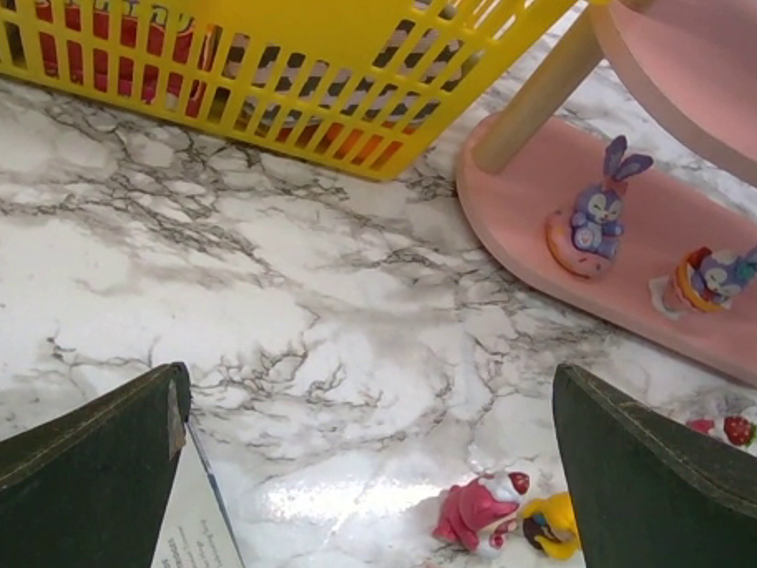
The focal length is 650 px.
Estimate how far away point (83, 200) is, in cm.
40.1
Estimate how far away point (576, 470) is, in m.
0.132
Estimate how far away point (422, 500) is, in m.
0.406
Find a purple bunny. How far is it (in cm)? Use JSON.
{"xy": [596, 213], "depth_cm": 48.8}
